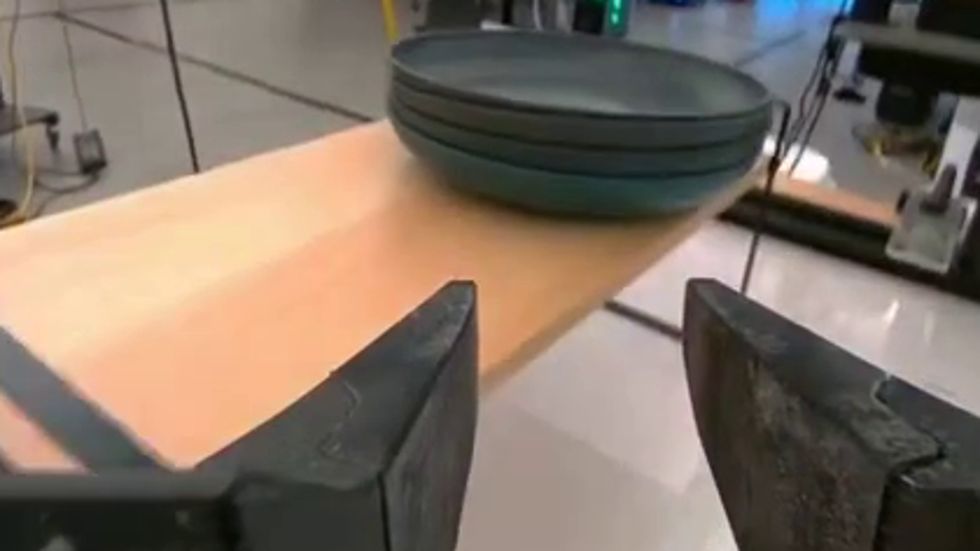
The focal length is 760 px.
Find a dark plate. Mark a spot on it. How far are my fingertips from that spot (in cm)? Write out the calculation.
Where the fingertips would meet: pixel (587, 324), depth: about 11.0 cm
Dark plate: pixel (596, 197), depth: about 33.4 cm
Forward = object depth - fingertip depth = 33.4 - 11.0 = 22.4 cm
Right of the fingertips: about 2.5 cm
Down from the fingertips: about -1.7 cm
Distance = sqrt(forward^2 + right^2 + down^2) = sqrt(22.4^2 + 2.5^2 + (-1.7)^2) = 22.6 cm
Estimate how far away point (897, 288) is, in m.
0.629
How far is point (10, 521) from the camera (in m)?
0.035
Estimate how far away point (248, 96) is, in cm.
337.2
